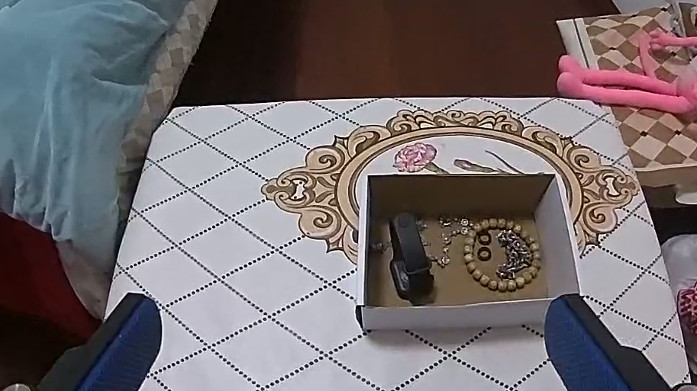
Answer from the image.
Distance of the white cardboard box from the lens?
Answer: 401 millimetres
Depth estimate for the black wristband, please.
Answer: 378 millimetres
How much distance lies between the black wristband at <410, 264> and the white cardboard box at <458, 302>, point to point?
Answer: 68 millimetres
